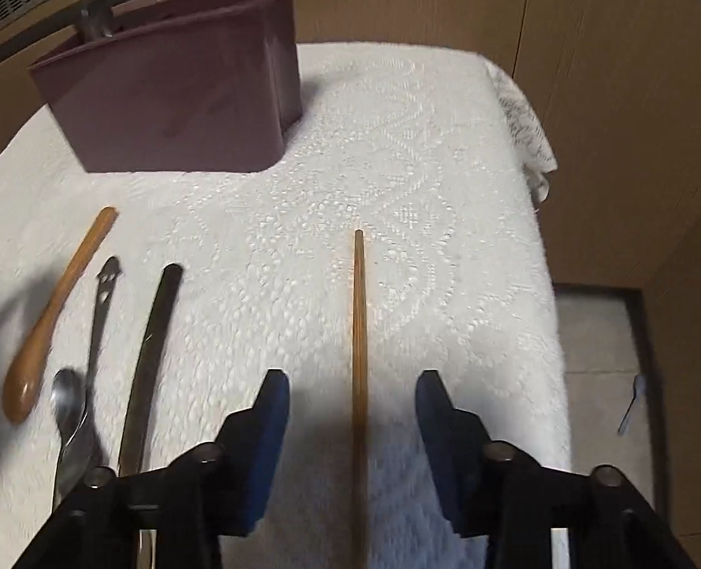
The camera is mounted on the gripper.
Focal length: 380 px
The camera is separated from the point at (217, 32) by 14 cm.
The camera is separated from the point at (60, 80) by 17 cm.
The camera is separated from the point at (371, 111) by 26 cm.
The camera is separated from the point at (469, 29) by 31 cm.
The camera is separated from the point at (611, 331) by 69 cm.
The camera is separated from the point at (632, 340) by 67 cm.
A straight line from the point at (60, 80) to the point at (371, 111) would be 22 cm long.
